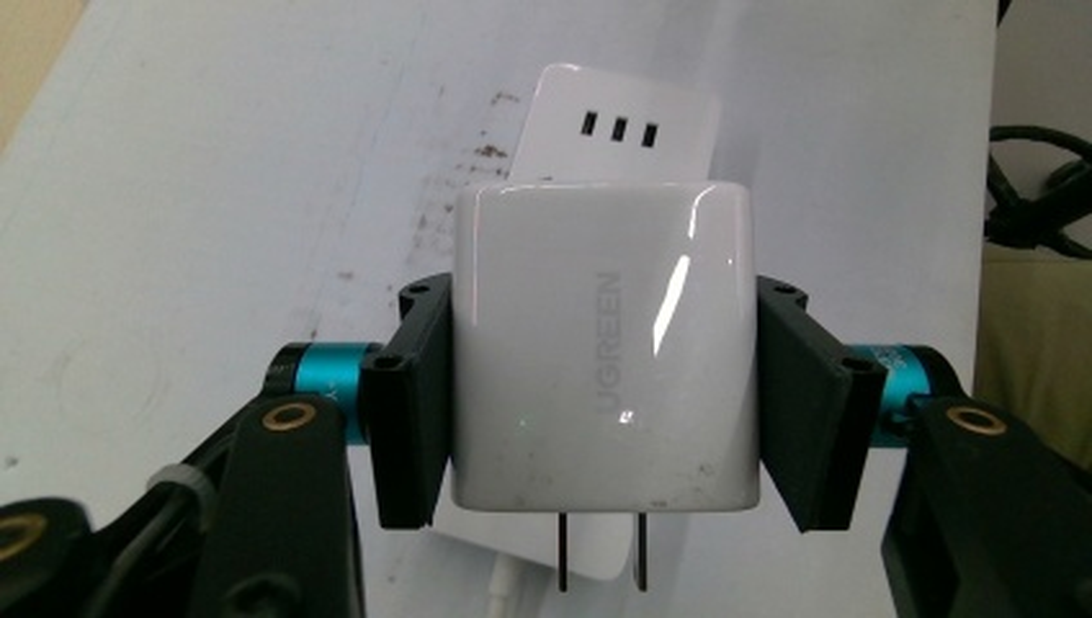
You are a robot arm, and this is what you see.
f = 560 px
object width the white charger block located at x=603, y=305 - 2 in.
